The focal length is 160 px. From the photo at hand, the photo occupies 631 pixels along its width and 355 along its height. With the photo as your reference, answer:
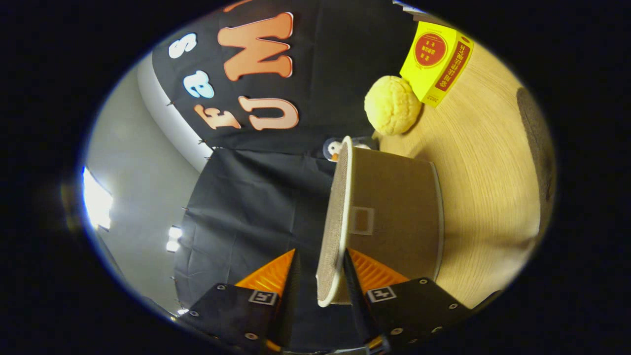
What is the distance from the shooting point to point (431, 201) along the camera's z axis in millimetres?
192

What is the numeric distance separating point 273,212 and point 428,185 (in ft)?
2.958

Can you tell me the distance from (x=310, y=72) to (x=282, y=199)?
825 millimetres

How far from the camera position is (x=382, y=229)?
0.170 metres

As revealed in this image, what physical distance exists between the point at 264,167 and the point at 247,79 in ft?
2.400

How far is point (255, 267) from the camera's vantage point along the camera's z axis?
2.543 feet

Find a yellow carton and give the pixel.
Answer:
[436, 61]

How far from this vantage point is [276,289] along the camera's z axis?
0.074 meters

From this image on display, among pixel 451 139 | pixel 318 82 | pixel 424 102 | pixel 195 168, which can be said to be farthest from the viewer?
pixel 195 168

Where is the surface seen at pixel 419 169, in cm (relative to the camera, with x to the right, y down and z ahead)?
(15.2, -2.5, 21.4)

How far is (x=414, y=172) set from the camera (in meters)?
0.211

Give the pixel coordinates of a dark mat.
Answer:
(534, 138)

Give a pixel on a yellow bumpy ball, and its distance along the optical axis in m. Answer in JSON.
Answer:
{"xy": [393, 105], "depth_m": 0.265}

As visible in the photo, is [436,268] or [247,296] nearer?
[247,296]

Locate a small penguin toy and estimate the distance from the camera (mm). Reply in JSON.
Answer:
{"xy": [334, 148], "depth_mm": 551}

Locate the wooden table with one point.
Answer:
[485,162]

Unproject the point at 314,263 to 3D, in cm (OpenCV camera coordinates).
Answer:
(-3.4, 51.7, 81.6)

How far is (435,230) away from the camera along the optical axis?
17.5 cm

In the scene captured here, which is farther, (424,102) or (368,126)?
(368,126)

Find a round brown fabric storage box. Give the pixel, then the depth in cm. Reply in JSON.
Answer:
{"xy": [394, 207], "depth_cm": 18.5}

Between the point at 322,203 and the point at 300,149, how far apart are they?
0.437m

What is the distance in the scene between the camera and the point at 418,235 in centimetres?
16.8

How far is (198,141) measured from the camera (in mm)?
1143
